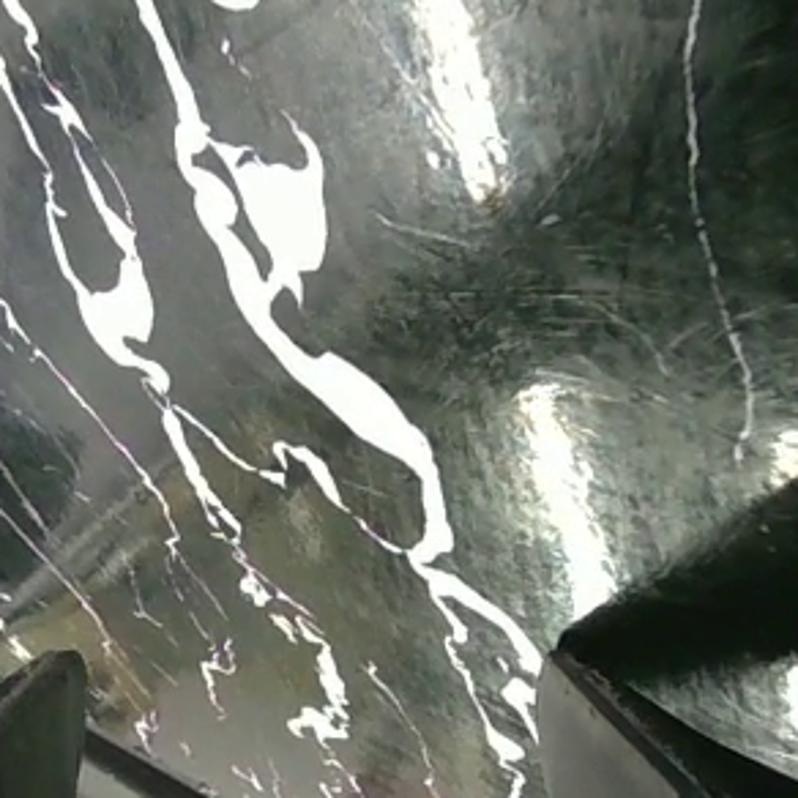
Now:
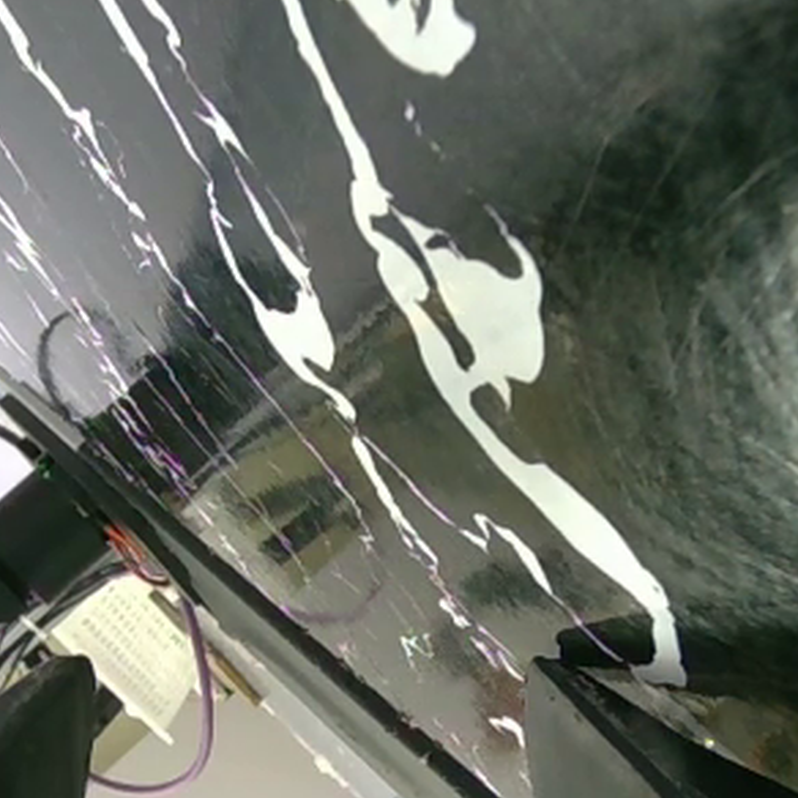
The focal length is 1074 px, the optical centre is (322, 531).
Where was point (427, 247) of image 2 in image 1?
[236, 167]
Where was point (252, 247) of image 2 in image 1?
[83, 230]
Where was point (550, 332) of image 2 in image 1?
[330, 208]
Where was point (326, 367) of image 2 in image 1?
[144, 338]
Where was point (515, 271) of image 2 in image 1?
[303, 163]
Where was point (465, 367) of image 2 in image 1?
[266, 277]
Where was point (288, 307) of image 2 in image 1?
[111, 284]
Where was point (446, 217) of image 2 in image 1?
[252, 132]
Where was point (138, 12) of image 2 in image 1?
[1, 21]
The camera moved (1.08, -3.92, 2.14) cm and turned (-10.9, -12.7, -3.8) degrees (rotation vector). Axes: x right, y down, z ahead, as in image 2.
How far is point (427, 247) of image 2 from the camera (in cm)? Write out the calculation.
Match in image 1: (236, 167)
Lens distortion: small
Corrected for the turn = (236, 167) rotated by (10.9, 12.7, 3.8) degrees = (513, -83)
Disparity in y = -83 - 247 = -330 px
Pixels from centre = -83 - 531 = -614 px
Depth = (focal length * move down - pixels from centre * move ahead) / disparity = (1074 * (-3.92) - (-614) * 2.14) / (-330) = (-4210.08 - (-1313.96)) / (-330) = -2896.12 / (-330) = 8.8 cm
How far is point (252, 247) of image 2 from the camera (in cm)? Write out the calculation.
Match in image 1: (83, 230)
Lens distortion: small
Corrected for the turn = (83, 230) rotated by (10.9, 12.7, 3.8) degrees = (345, -5)
Disparity in y = -5 - 247 = -252 px
Pixels from centre = -5 - 531 = -536 px
Depth = (focal length * move down - pixels from centre * move ahead) / disparity = (1074 * (-3.92) - (-536) * 2.14) / (-252) = (-4210.08 - (-1147.04)) / (-252) = -3063.04 / (-252) = 12.2 cm
